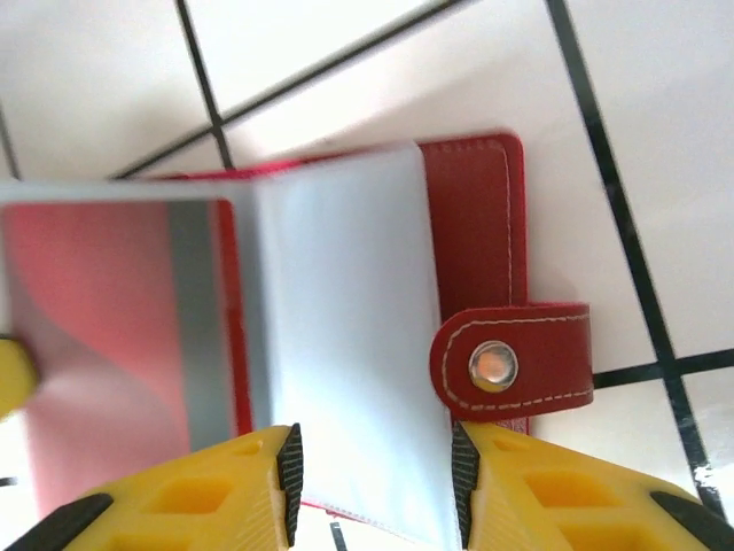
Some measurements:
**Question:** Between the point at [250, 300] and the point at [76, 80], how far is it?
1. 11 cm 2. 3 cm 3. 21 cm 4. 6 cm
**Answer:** 1

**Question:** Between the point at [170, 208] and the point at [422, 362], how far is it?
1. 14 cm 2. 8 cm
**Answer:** 2

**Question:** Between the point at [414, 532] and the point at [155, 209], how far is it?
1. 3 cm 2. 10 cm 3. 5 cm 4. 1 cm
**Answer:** 2

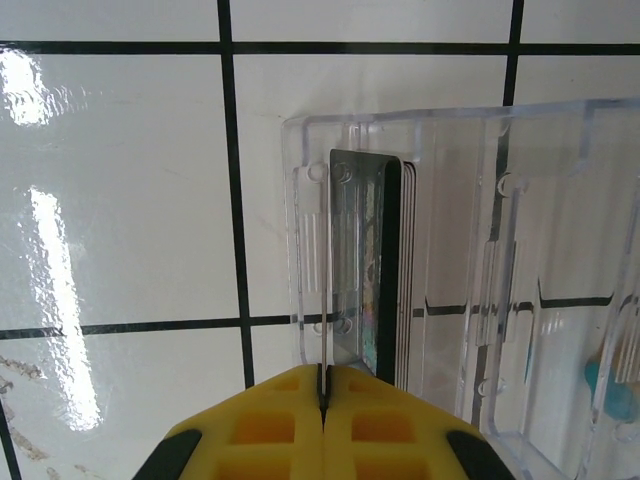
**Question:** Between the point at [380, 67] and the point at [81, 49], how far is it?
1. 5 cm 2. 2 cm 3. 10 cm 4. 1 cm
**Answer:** 3

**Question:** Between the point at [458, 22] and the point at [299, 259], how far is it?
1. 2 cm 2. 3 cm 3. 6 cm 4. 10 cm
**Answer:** 4

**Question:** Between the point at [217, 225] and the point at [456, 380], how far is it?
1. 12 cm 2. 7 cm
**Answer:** 1

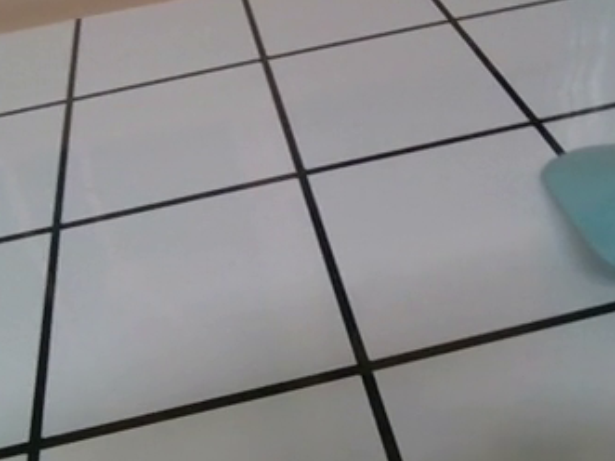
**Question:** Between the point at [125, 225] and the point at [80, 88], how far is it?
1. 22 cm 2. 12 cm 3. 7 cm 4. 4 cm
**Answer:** 2

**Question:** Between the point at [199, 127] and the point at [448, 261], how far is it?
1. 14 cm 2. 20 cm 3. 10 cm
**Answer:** 1

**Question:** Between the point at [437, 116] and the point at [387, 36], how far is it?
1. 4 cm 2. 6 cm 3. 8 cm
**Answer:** 3

